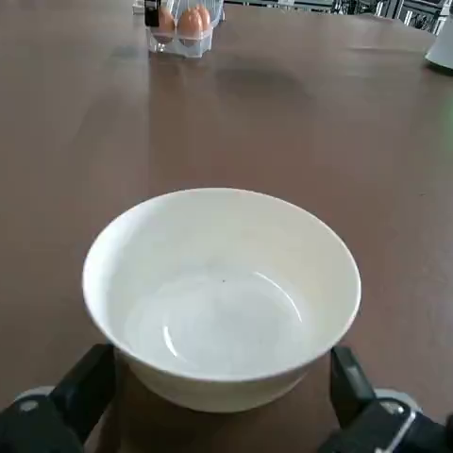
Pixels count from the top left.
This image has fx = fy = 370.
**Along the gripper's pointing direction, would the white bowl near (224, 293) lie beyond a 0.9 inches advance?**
Yes.

